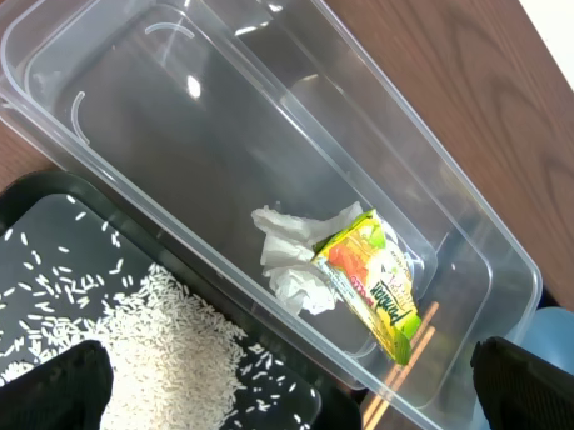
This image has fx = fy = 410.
Which one is closer up, the point at (243,125) or the point at (485,361)?
Answer: The point at (485,361).
Which one is closer up, the point at (368,366) or the point at (362,220)?
Answer: The point at (362,220).
Work out how far the point at (255,381) is from the camera's viewpoint. Report lengths in cm.
Answer: 29.0 cm.
What is the distance between the camera and the point at (352,110) in cm?
Answer: 27.4 cm.
How much distance separates the camera from the point at (368,309) in cm?
Answer: 29.4 cm.
If you stretched a string from the point at (368,309) straight to the point at (362,220), how long would it be in cm?
Answer: 7.5 cm.
